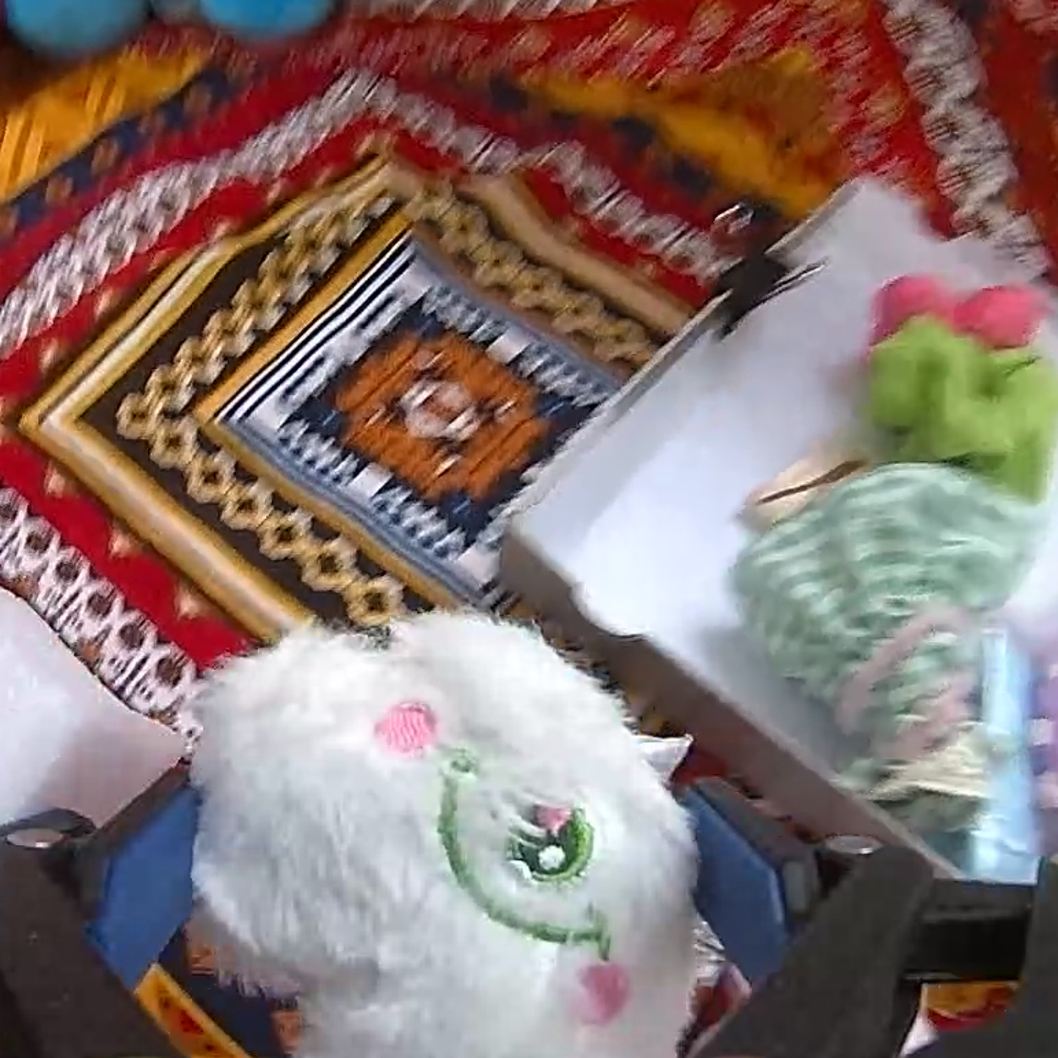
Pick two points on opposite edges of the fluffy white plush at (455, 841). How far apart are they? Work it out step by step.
Actual span: about 6.1 cm
Opposite edges: (198, 830), (696, 853)
Span in pixels = sqrt((696 - 198)^2 + (853 - 830)^2) = 499 px
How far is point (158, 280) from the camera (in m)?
0.341
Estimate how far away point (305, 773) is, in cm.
11.8
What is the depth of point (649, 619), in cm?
28.7
